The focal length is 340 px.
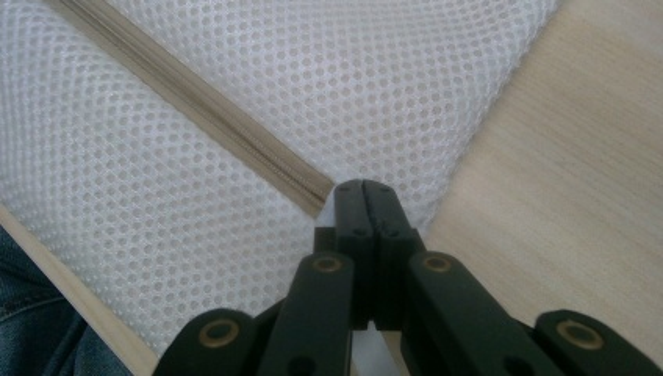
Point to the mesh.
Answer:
(236, 80)

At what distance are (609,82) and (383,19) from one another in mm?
80

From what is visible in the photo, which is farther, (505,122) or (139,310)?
(505,122)

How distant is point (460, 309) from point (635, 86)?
0.374ft

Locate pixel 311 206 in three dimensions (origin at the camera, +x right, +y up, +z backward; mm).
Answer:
(-5, -5, -96)

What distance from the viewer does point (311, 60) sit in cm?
10.3

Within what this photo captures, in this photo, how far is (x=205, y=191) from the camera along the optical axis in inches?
3.84

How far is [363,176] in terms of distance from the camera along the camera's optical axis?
9.7cm

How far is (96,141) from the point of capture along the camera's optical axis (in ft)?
0.34

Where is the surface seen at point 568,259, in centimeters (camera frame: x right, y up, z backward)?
(7.5, -2.3, -10.7)

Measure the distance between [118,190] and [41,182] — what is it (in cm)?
2.6

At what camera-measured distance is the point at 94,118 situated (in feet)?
0.34

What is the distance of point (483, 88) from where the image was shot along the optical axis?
9.8cm

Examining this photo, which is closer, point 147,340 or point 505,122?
point 147,340

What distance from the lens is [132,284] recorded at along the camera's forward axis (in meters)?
0.10

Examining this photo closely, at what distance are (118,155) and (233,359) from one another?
8.0 cm

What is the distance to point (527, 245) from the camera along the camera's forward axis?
109 millimetres
